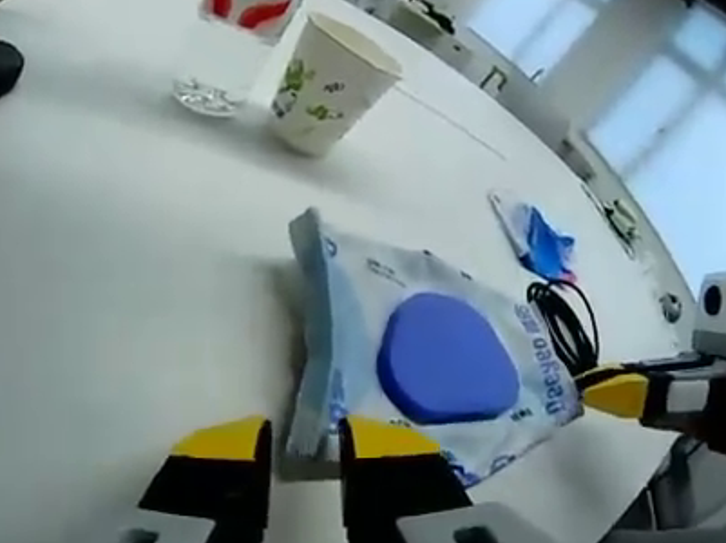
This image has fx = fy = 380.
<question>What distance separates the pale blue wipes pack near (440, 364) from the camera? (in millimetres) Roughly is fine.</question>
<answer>180 millimeters</answer>
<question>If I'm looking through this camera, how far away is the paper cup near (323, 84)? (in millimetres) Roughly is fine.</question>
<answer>203 millimeters</answer>
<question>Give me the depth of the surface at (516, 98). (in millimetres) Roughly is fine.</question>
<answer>1611 millimeters</answer>
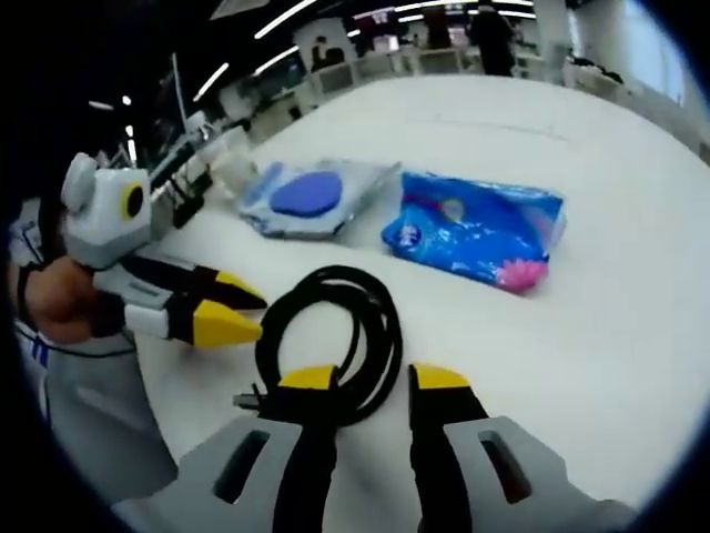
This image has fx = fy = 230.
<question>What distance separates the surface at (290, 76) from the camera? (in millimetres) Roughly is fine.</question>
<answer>3226 millimeters</answer>
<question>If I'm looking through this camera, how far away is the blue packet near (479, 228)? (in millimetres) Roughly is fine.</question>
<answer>158 millimeters</answer>
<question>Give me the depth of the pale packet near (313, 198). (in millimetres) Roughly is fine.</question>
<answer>246 millimeters</answer>
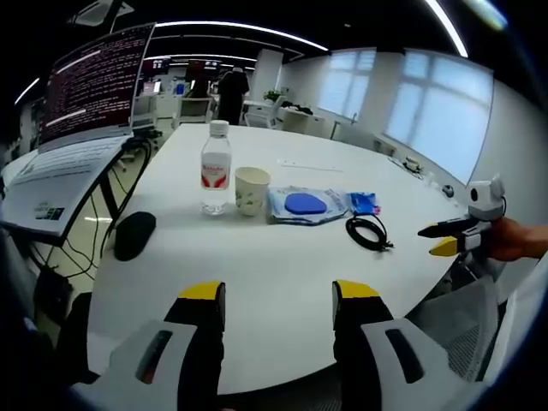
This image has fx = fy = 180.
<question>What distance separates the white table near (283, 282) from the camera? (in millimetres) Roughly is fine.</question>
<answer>249 millimeters</answer>
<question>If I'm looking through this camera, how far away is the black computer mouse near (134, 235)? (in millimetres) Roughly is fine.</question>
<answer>217 millimeters</answer>
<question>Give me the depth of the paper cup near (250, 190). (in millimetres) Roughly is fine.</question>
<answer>319 millimeters</answer>
